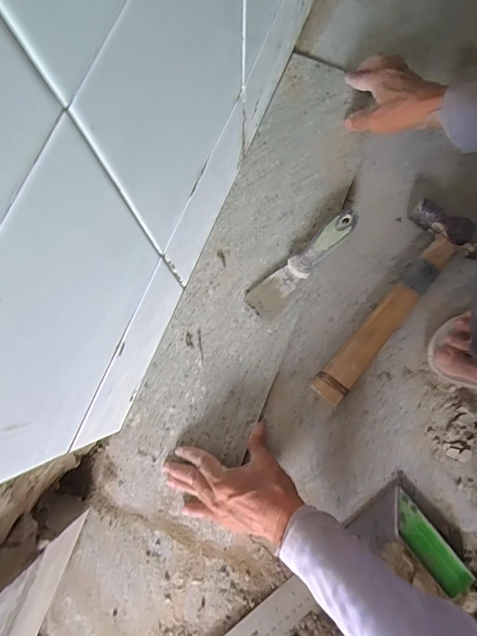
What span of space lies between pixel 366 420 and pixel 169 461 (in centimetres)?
25.1

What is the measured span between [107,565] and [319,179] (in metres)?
0.559

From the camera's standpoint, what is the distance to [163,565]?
436 millimetres

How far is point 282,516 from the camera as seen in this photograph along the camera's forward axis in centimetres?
36.2

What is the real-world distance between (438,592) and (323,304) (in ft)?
1.162

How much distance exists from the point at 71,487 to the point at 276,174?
0.479 meters

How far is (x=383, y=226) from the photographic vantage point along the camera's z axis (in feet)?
1.617

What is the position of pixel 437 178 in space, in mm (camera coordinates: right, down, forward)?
(277, -195, 506)

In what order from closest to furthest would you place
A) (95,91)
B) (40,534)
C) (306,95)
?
(40,534) < (95,91) < (306,95)

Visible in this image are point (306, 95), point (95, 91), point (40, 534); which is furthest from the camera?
point (306, 95)

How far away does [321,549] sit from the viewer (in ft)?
1.063

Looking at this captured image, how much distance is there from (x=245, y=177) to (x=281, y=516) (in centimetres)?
41.4

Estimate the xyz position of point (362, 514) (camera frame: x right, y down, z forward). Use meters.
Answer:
(0.151, 0.239, 0.442)

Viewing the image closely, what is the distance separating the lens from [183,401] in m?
0.458

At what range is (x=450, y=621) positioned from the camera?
0.264 meters

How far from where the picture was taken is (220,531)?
444 mm

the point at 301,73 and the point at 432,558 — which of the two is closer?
the point at 432,558

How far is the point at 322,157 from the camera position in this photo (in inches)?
19.68

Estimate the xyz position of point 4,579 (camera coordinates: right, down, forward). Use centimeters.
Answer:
(-17.9, 20.0, 27.8)

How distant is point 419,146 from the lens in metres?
0.521

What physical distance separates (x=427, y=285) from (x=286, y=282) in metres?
0.190

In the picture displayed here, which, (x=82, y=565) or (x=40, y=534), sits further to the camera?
(x=82, y=565)

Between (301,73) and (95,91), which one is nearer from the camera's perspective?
(95,91)
